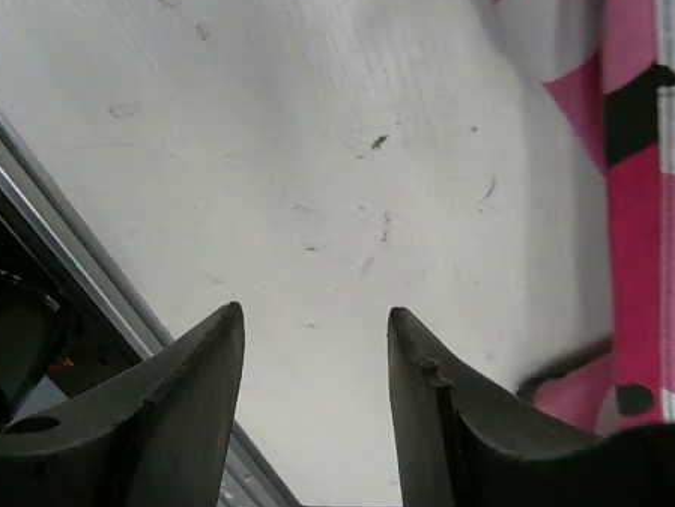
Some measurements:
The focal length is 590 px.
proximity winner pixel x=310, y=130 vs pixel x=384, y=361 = pixel x=310, y=130
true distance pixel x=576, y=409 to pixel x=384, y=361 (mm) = 94
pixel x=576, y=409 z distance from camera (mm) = 264
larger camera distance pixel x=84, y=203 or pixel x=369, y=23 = pixel x=84, y=203
